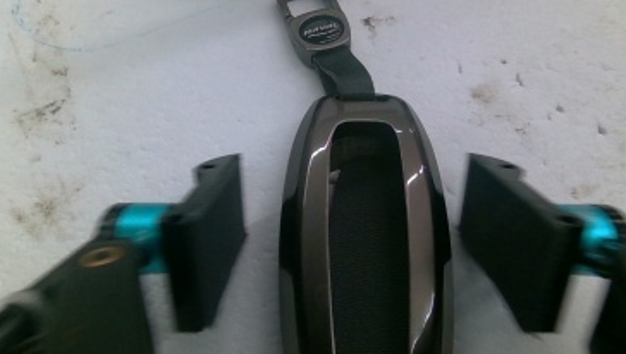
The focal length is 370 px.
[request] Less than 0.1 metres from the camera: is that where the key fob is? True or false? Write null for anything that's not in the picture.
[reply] True
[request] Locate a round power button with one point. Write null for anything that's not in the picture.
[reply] null
